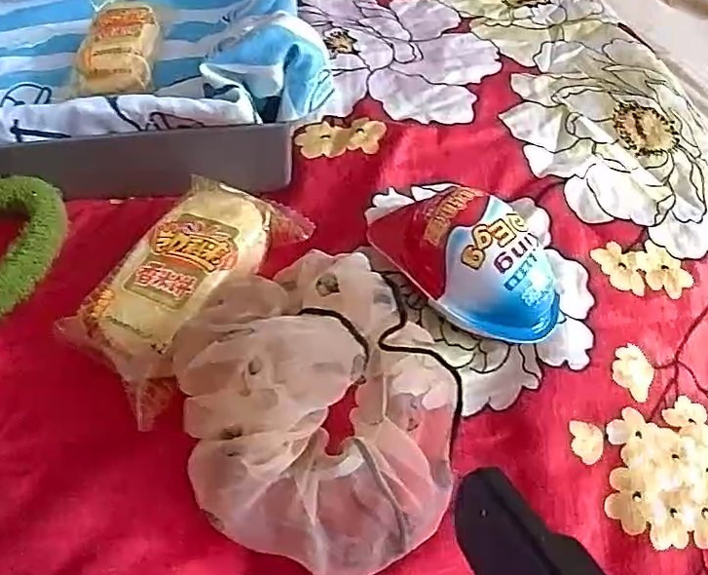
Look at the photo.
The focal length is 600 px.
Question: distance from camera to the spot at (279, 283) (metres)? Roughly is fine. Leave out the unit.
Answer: 0.19

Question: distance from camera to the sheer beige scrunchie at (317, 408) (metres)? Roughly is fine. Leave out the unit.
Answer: 0.15

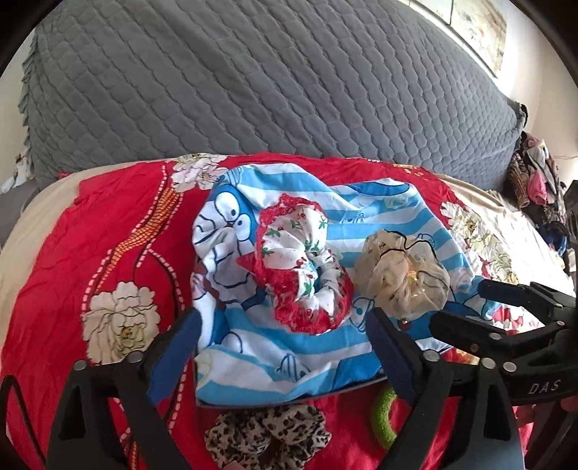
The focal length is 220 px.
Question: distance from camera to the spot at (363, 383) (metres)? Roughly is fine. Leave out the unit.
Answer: 0.13

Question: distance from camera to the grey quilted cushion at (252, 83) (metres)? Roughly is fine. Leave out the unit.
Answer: 0.36

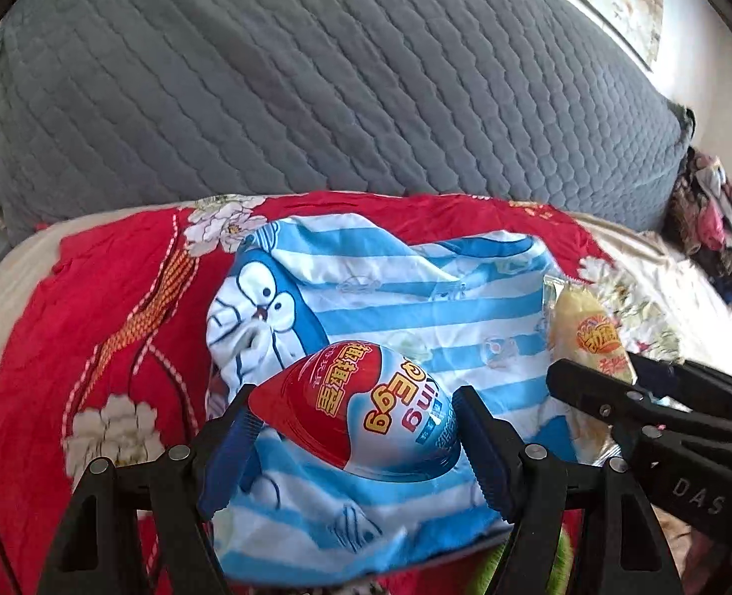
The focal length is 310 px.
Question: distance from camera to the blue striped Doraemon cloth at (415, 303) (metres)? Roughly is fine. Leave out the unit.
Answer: 0.26

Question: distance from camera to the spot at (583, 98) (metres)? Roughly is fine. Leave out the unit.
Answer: 0.45

